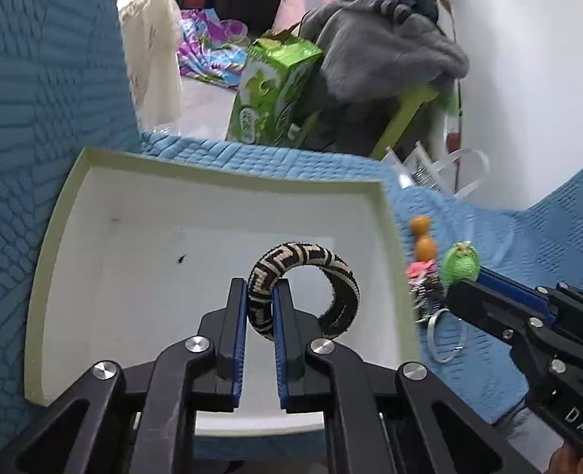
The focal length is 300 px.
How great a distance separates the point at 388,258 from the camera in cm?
22.6

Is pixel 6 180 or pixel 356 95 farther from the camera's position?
pixel 356 95

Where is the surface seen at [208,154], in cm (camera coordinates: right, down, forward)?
(-9.8, -9.7, 33.7)

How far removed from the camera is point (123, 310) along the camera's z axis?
23.0 centimetres

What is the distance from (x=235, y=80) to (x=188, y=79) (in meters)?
0.184

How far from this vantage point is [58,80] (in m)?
0.125

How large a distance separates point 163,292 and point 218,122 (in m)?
0.799

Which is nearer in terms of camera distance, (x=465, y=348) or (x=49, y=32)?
(x=49, y=32)

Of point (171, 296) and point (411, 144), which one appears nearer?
point (171, 296)

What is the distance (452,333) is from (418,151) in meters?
0.506

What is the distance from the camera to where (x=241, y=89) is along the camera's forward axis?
68.0 centimetres

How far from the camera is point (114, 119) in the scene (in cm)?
22.5

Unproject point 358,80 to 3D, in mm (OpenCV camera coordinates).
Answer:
(156, -340, 591)

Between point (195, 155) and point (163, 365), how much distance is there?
303 millimetres

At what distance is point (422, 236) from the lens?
0.345m

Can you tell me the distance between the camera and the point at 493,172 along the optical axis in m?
0.663

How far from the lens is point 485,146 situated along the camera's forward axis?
680 millimetres
